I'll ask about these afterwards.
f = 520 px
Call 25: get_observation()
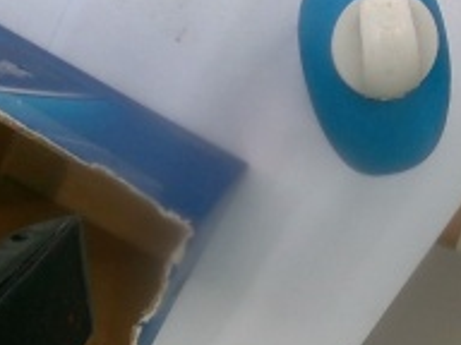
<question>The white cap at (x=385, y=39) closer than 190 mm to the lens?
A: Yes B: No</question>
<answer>A</answer>
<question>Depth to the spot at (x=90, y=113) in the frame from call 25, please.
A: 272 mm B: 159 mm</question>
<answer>A</answer>
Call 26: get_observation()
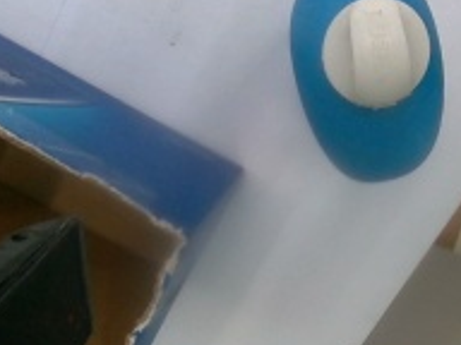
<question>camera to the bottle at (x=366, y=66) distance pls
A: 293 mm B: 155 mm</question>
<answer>B</answer>
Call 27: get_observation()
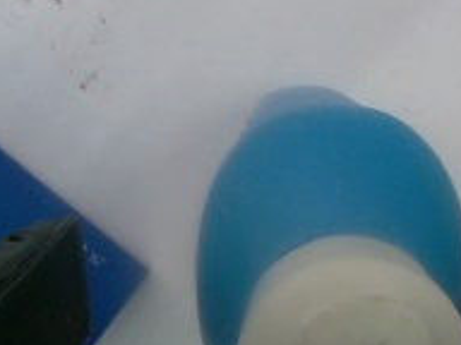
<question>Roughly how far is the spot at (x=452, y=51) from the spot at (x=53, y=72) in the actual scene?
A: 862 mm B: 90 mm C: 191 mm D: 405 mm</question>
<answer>C</answer>
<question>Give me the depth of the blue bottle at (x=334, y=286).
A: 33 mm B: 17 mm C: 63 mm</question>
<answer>C</answer>
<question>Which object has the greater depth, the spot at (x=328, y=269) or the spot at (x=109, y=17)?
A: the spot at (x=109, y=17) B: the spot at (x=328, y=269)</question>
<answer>A</answer>
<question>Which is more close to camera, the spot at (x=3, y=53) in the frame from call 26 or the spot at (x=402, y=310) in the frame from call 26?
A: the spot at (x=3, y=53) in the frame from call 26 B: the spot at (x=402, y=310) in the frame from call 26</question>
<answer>A</answer>
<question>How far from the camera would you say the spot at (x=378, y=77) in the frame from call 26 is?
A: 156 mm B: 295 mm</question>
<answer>A</answer>
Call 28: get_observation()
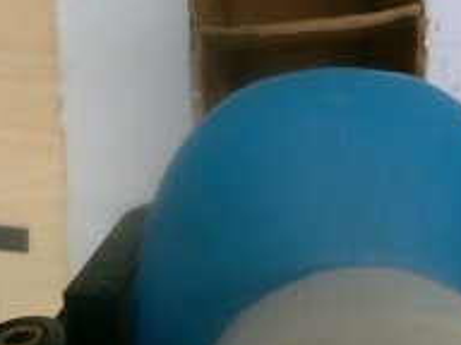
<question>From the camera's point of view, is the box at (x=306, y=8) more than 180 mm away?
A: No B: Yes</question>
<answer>B</answer>
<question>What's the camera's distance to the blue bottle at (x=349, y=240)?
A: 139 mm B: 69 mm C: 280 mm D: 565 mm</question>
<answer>B</answer>
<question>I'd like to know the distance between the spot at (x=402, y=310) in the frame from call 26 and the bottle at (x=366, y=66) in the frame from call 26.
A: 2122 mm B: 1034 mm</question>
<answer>B</answer>
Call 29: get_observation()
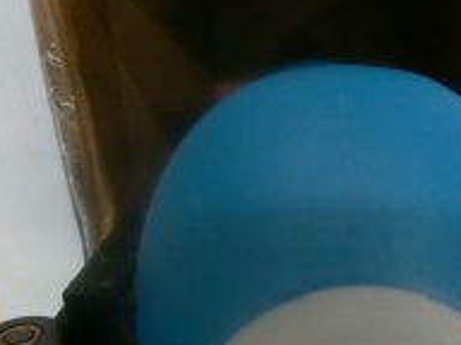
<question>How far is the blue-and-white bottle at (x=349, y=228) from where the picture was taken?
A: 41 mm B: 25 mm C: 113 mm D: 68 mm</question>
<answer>D</answer>
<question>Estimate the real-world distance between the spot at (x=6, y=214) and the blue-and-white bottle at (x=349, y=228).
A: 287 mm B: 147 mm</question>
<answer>A</answer>
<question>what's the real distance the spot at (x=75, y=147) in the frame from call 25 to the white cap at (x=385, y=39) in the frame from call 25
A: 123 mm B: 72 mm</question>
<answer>A</answer>
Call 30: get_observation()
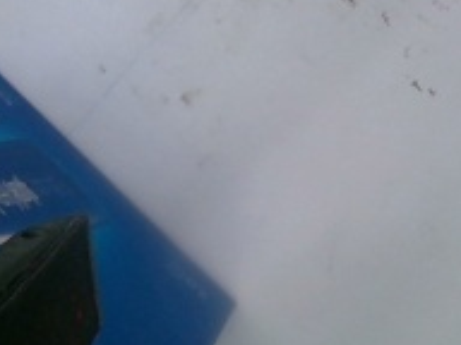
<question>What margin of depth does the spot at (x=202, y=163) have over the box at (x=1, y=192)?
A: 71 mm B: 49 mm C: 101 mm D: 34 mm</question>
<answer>C</answer>
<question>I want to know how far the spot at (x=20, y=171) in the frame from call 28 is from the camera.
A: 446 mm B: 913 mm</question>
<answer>A</answer>
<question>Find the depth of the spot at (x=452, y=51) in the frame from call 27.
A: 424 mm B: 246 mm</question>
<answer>B</answer>
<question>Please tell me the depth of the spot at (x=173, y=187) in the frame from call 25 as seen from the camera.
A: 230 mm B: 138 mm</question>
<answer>A</answer>
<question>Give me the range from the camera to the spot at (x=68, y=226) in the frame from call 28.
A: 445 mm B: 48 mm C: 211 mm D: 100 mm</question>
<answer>A</answer>
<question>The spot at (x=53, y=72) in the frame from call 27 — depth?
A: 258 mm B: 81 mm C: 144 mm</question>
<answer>A</answer>
